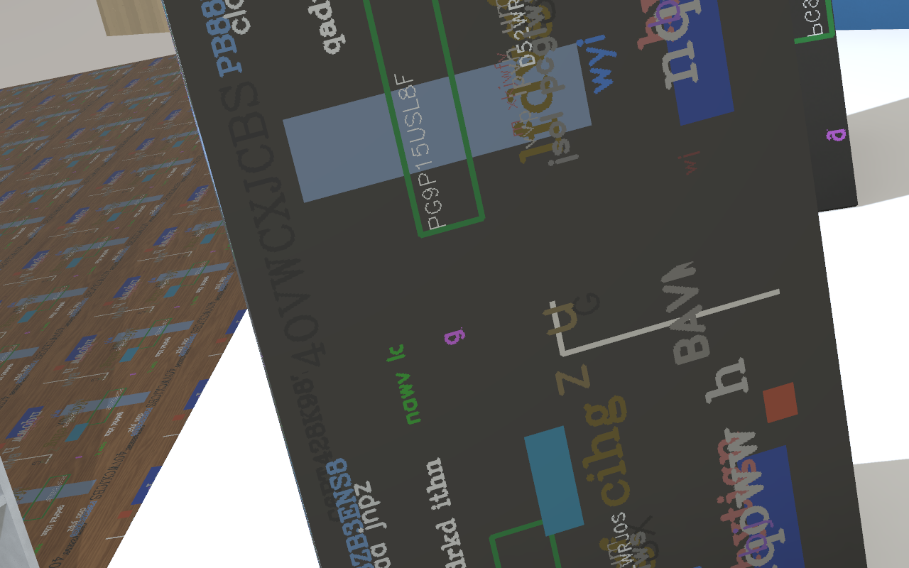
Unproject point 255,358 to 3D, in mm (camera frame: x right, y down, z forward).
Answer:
(-62, 23, 485)

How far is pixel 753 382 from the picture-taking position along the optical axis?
0.895 feet

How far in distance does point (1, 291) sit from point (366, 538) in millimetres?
2945

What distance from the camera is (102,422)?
2337mm

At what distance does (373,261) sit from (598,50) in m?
0.049

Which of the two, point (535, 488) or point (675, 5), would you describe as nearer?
point (675, 5)

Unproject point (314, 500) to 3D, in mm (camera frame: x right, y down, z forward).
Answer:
(-24, 36, 261)

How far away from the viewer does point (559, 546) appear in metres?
0.274

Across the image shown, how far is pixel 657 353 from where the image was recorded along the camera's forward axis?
26.7 centimetres

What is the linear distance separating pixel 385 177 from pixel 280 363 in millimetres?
35

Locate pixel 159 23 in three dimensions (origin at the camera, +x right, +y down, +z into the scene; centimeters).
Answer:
(-106.9, -94.3, 564.9)

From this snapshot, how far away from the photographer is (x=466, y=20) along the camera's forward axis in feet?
0.796

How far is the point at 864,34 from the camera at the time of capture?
0.695m

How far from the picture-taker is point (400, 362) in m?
0.257

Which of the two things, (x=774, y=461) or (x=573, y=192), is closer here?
(x=573, y=192)

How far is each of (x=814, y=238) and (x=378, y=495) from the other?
8.6 cm

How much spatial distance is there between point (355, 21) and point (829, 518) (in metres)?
0.127

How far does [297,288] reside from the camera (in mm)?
250

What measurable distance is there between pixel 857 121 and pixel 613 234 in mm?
347

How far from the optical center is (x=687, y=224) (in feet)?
0.857
